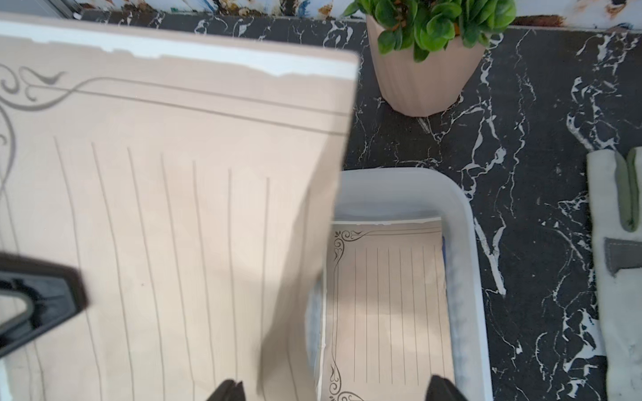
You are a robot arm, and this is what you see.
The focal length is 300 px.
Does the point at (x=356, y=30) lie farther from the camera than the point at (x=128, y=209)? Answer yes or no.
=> yes
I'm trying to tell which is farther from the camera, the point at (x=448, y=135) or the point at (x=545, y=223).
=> the point at (x=448, y=135)
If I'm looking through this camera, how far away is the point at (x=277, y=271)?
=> roughly 9.9 cm
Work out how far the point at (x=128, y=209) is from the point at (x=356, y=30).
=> roughly 44.6 cm
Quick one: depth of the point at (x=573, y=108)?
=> roughly 34.8 cm
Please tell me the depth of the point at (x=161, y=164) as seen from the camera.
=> roughly 9.8 cm
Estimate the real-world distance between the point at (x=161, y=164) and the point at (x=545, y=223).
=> roughly 36.1 cm
